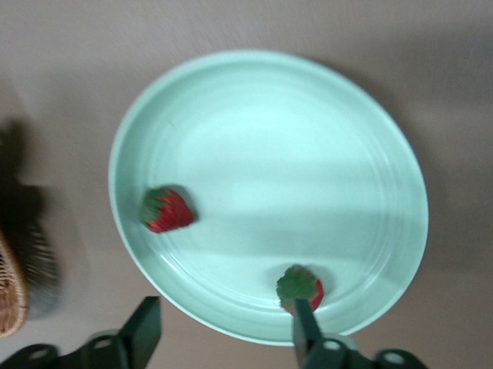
Q1. how much left or right till im lined up with the red strawberry @ column 165, row 211
[m] Return JSON. Count right as positive.
A1. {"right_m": -0.044}

Q2. wrist cam: the plate @ column 296, row 172 above or below the jaws' center line, how far
[m] Return JSON. Use signs: + is down.
A2. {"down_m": -0.078}

Q3. Fingertips to the brown wicker basket @ column 3, row 292, what's the distance, in m? Return JSON.
A3. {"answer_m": 0.313}

Q4. In the direction the gripper is pointing, how far off is the plate @ column 296, row 172, in m? Return JSON.
A4. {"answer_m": 0.042}

Q5. What forward advance puts the fingertips level with the red strawberry @ column 165, row 211, in m? Return JSON.
A5. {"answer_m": 0.056}

Q6. How far do I shift left or right to line up with the plate @ column 296, row 172, in m? Return JSON. Use signs: + is right.
A6. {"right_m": 0.041}

